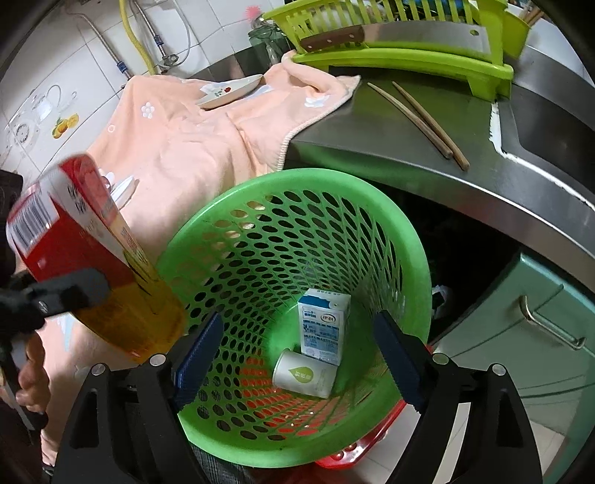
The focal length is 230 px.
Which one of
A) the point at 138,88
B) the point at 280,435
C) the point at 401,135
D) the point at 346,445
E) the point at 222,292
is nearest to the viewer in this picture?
the point at 346,445

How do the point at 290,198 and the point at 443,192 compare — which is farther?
the point at 290,198

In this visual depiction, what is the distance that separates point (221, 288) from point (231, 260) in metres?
0.042

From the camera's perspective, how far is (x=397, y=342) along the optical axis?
0.083 meters

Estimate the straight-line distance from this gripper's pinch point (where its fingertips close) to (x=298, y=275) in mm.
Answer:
237

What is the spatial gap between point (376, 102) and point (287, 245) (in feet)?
0.750

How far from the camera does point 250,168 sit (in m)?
0.263

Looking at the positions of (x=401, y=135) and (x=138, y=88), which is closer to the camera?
(x=401, y=135)

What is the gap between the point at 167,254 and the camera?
23.5cm

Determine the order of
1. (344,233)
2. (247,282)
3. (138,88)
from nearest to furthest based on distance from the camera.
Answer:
(344,233) < (247,282) < (138,88)

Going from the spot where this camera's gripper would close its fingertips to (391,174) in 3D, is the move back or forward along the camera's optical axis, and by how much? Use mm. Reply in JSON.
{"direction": "forward", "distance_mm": 45}

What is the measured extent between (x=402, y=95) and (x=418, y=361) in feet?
1.008

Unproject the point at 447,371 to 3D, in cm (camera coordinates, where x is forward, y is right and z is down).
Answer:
(6.0, 5.4, 4.2)

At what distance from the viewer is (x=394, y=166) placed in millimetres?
165

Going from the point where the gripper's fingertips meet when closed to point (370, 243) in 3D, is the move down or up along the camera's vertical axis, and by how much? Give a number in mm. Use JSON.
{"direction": "up", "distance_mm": 47}

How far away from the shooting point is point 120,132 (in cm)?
42.8

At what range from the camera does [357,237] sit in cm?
24.1

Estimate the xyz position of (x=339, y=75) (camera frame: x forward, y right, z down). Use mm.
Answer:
(321, 78, -325)

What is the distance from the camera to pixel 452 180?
134mm

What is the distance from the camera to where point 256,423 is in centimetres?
16.0

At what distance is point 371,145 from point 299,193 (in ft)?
0.320

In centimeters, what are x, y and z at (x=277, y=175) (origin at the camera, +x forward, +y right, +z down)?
(24.2, -2.1, -8.6)

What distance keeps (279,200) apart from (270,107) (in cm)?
15.8

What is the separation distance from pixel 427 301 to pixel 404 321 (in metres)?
0.020

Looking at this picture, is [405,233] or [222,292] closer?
[405,233]

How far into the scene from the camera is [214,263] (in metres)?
0.286

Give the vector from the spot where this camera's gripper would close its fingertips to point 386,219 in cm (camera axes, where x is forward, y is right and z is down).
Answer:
(4.0, 7.0, -6.3)
